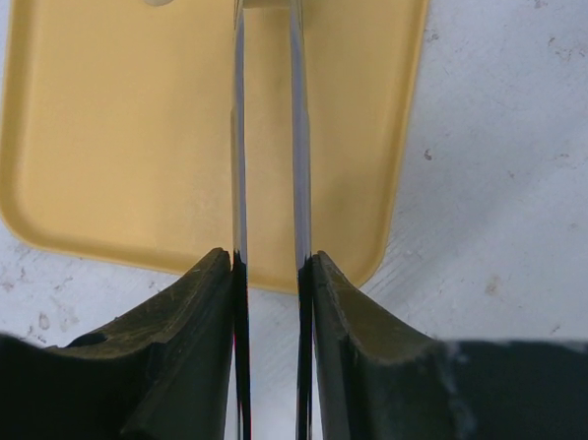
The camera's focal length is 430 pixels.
the yellow tray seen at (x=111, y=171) lateral offset from the jaws: left by 10cm
the yellow tray depth along approach from the gripper tips: 9cm
